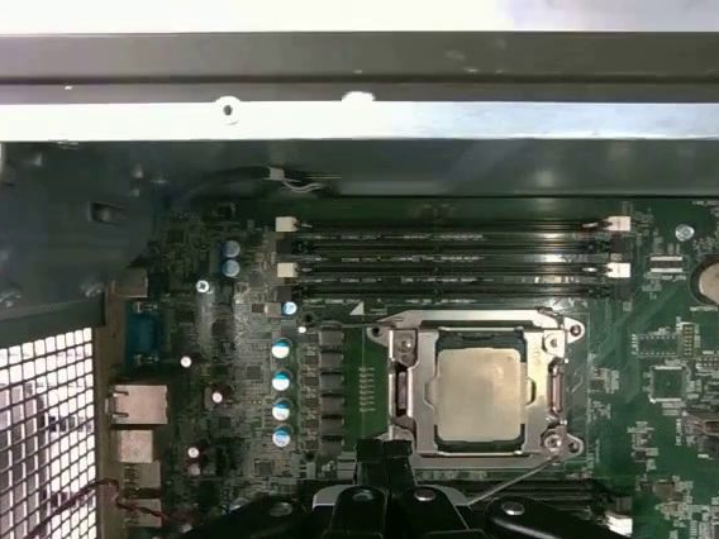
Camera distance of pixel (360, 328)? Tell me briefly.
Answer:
The distance from the camera to pixel (360, 328) is 9 inches.
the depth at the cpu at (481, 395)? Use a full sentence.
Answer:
The range from the camera to the cpu at (481, 395) is 9 inches.
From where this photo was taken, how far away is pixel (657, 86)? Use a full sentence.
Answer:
The estimated depth of pixel (657, 86) from the camera is 4 inches.
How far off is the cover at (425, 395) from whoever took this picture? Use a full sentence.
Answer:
Judging by eye, the cover at (425, 395) is 9 inches from the camera.
